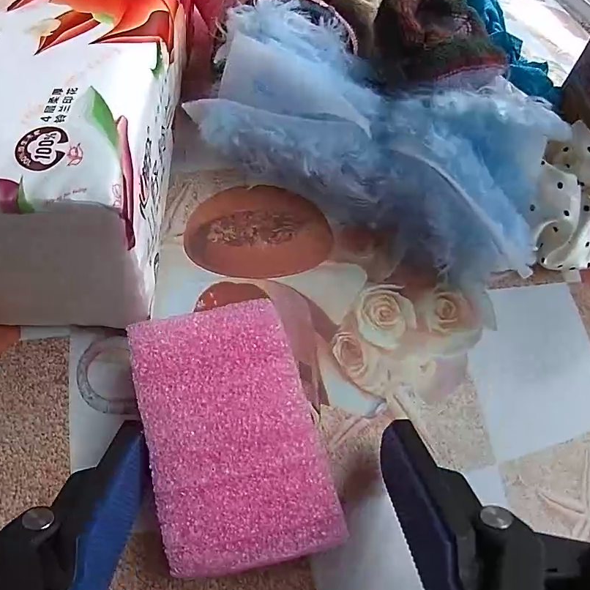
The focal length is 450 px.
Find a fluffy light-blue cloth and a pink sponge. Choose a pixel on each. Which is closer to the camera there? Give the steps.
Fluffy light-blue cloth: pixel (387, 138), depth ~ 13.4 cm
Pink sponge: pixel (233, 438), depth ~ 10.5 cm
Comparison: 10.5 < 13.4
Answer: pink sponge
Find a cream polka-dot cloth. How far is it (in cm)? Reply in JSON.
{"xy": [585, 204], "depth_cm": 13.8}
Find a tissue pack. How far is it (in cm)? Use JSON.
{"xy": [6, 146], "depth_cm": 8.5}
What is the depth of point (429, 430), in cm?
13.2
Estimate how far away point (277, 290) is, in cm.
15.0
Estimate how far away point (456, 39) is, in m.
0.123
